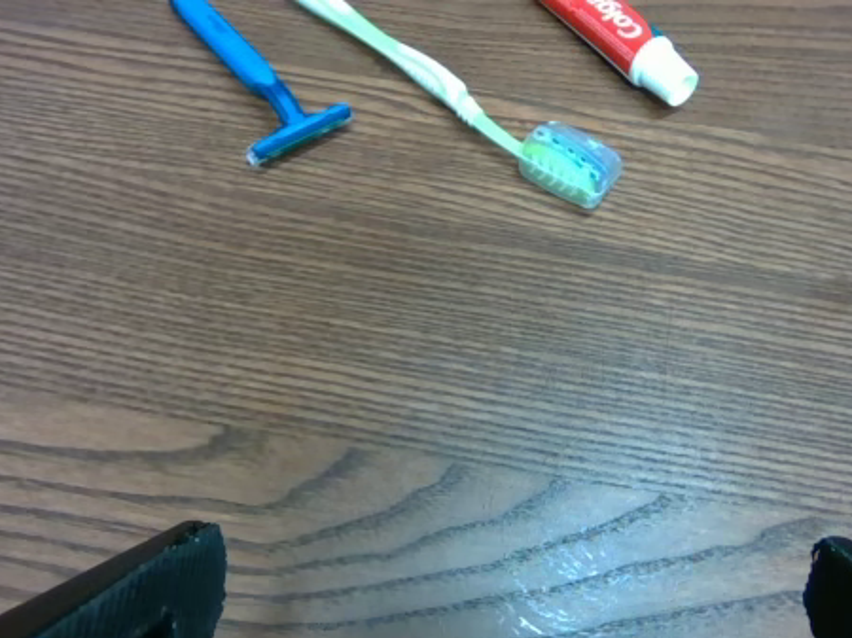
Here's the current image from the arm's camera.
Question: To get closer to the blue razor at (x=303, y=125), which way should the gripper slide sideways in the camera's view, right or left?
Answer: Left

Question: Which way should the wrist camera pan, left or right, to push the toothpaste tube at (x=652, y=57) out of the image soonest?
Answer: Left

Question: Scanning the image from right to left, is the blue razor at (x=303, y=125) passed before the toothpaste tube at (x=652, y=57)?
Answer: No

Question: Does the toothbrush at (x=568, y=161) fall inside the left half of the frame?
Answer: No

Question: Poking the toothbrush at (x=568, y=161) so it moves toward the image's vertical centre line: right or left side?
Answer: Right

